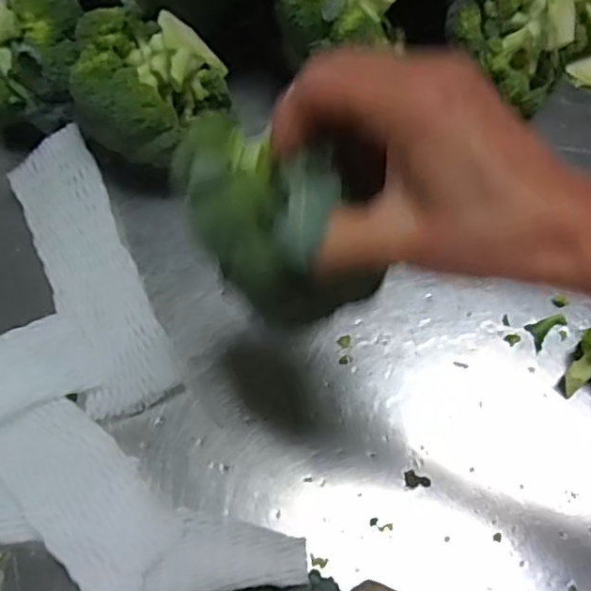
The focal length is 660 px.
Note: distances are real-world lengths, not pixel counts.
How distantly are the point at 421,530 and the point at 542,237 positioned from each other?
275mm

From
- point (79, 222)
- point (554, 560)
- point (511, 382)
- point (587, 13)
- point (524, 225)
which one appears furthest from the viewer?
point (587, 13)

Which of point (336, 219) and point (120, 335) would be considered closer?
point (336, 219)

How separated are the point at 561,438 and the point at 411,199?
30.4 centimetres

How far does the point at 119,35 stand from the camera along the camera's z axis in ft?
1.726

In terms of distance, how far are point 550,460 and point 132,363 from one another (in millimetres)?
318

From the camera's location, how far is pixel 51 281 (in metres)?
0.534

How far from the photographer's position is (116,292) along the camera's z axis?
0.524 meters

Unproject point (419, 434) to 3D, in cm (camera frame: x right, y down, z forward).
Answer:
(9.2, 10.5, 47.4)

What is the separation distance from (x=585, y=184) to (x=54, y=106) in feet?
1.442

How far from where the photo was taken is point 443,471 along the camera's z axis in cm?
46.0

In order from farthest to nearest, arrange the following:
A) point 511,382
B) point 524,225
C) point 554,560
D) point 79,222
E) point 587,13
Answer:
1. point 587,13
2. point 79,222
3. point 511,382
4. point 554,560
5. point 524,225

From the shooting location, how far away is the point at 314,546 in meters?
0.439

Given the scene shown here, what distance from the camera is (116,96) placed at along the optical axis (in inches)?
19.93

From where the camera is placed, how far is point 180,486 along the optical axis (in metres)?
0.469

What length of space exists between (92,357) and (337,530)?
0.220 metres

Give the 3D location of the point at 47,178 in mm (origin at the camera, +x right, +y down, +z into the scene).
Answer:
(-199, -90, 566)

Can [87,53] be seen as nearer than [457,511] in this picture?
No

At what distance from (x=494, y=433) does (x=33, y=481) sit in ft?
1.071

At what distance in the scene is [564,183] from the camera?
0.814 feet

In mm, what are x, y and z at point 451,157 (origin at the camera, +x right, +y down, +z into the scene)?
(56, -47, 244)

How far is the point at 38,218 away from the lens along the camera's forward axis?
56.0 cm
